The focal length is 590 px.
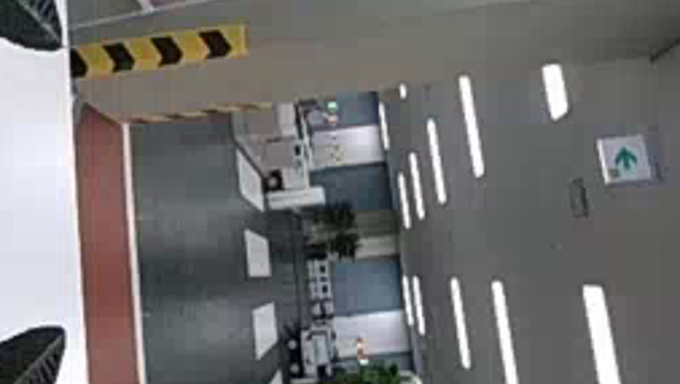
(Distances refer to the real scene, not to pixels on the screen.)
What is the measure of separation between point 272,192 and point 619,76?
6362mm

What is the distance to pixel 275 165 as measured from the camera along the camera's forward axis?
896.4 centimetres

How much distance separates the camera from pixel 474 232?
722.7 cm

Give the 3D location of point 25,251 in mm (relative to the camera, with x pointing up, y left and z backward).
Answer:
(-49, 260, -461)

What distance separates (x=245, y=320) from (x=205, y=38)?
172.54 inches

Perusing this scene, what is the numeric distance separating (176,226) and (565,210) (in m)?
2.777

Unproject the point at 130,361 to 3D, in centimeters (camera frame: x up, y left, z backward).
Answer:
(-85.5, 105.9, -286.6)

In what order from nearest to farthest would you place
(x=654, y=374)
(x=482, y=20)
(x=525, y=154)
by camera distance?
(x=482, y=20), (x=654, y=374), (x=525, y=154)

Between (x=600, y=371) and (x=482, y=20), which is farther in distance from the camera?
(x=600, y=371)

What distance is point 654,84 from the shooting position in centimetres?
299.5

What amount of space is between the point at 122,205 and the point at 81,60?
0.975m

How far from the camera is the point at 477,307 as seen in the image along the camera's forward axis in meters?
7.522

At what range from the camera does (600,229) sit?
3.795 meters

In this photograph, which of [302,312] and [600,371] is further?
[302,312]

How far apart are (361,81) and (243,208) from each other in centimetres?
430.7

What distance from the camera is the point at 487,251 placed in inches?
266.10

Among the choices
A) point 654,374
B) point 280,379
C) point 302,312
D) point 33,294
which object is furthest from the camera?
point 302,312

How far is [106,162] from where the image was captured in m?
2.774

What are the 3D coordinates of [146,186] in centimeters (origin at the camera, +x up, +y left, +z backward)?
(3.2, 115.5, -339.0)

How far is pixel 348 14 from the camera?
85.16 inches

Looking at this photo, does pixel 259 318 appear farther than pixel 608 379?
Yes

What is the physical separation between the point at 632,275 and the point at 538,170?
147.7 cm

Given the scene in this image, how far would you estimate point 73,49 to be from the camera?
215.3 cm
